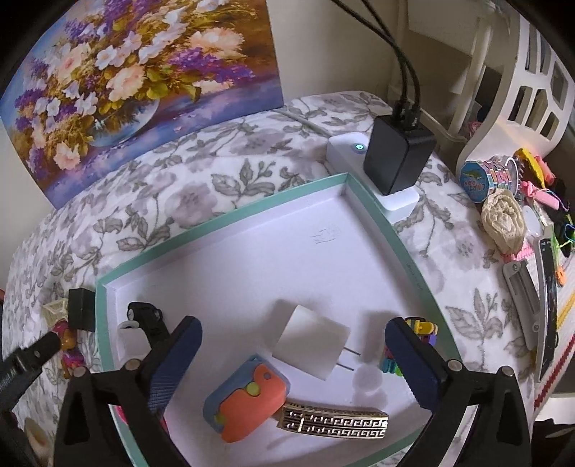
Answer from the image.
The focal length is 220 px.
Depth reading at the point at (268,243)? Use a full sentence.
The distance from the camera to the point at (268,243) is 20.1 centimetres.
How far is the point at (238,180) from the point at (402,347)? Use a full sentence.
The vector from the point at (238,180) to the point at (402,347) has a length of 23.2 centimetres.
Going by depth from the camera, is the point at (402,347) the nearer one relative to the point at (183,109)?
yes
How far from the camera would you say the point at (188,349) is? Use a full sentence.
The distance between the lens and the point at (188,349) is 8.8 centimetres.
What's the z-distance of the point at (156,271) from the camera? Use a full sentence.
The camera is separated from the point at (156,271) by 19.8 centimetres.
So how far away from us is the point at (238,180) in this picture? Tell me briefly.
The depth at the point at (238,180) is 24.3 centimetres.
